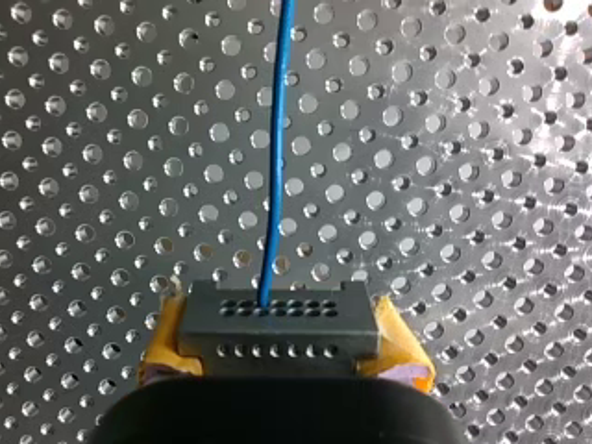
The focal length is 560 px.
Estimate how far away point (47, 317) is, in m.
0.289
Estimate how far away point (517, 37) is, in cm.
25.4
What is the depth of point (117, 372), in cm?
29.3
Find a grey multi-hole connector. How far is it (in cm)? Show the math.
Location: (304, 337)
Endpoints: (180, 328), (376, 328)
Size in the image = 376 - 180 = 196 px
Actual size ≈ 4.1 cm
Depth = focal length × actual size / size in the image = 560 × 4.1 / 196 = 11.7 cm
